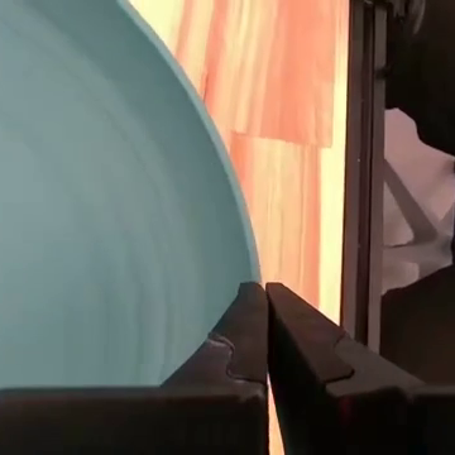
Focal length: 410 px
Question: How far must the fingertips go to be at the teal plate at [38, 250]?
A: 3.4 inches
B: 6.7 inches
Answer: A: 3.4 inches

